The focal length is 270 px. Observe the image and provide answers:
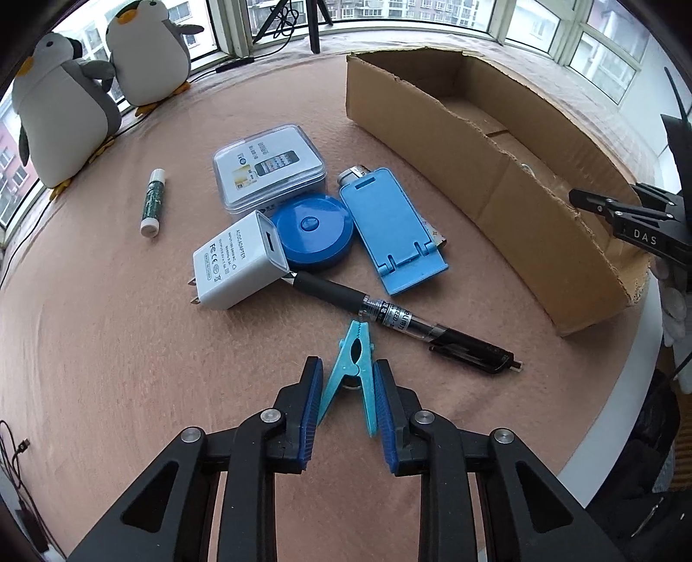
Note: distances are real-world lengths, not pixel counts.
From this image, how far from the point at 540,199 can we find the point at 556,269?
0.04 metres

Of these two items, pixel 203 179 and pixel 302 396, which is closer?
pixel 302 396

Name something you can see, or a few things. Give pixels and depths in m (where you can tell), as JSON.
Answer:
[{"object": "clear plastic case", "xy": [268, 169]}, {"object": "light blue clothes clip", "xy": [350, 368], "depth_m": 0.117}, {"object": "box", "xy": [476, 173], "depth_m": 0.131}, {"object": "white charger", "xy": [240, 264], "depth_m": 0.119}, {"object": "small green tube", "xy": [154, 203], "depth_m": 0.159}, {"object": "round blue tape measure", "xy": [314, 234], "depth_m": 0.145}]

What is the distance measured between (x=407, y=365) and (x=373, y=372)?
25 mm

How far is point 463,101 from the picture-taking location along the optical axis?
0.23 metres

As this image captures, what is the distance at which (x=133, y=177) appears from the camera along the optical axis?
193 mm

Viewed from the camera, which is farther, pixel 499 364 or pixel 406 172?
pixel 406 172

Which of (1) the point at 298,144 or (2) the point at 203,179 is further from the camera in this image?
(2) the point at 203,179

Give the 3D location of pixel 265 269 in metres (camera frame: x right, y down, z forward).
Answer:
(-0.039, -0.012, 0.121)

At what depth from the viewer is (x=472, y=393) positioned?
12.5 centimetres

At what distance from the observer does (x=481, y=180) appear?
0.430 ft

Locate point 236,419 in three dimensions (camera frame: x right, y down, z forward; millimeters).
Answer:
(-58, 65, 120)

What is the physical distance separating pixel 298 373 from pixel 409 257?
0.281 feet

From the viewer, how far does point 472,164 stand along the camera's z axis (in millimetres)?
128

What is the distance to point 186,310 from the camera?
0.14 m

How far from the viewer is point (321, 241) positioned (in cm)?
14.3

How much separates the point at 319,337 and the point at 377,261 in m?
0.05

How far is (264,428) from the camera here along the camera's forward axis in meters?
0.07
